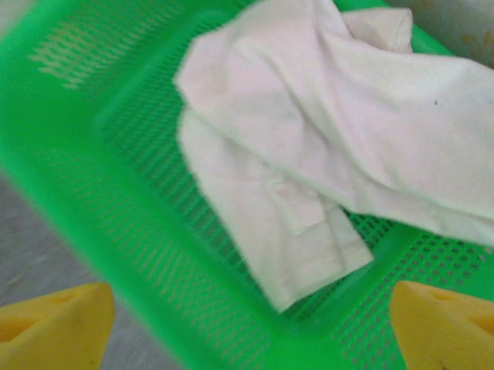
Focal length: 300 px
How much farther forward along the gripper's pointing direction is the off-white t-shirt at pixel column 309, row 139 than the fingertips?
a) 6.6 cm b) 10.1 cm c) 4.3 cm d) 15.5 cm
d

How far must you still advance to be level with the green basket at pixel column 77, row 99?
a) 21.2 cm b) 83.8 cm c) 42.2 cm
a

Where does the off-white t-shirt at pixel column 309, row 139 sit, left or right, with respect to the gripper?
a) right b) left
a

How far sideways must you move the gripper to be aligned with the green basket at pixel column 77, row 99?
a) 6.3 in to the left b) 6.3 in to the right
a

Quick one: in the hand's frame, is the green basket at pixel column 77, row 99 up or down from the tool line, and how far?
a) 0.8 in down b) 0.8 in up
b

